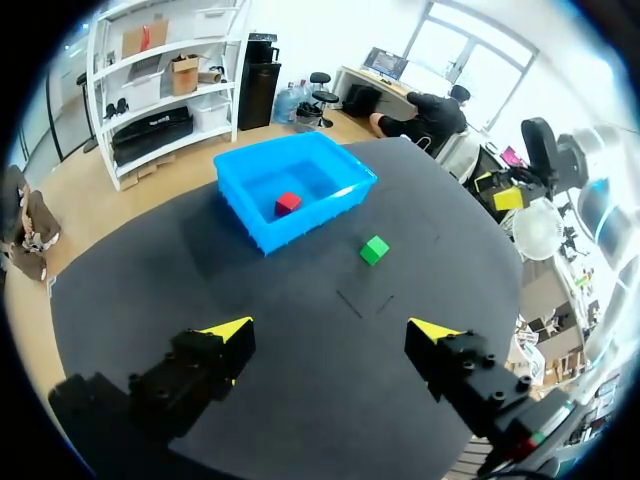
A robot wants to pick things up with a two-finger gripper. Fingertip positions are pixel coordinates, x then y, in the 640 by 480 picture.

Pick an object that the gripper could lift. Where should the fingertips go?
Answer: [[350, 242], [392, 267]]

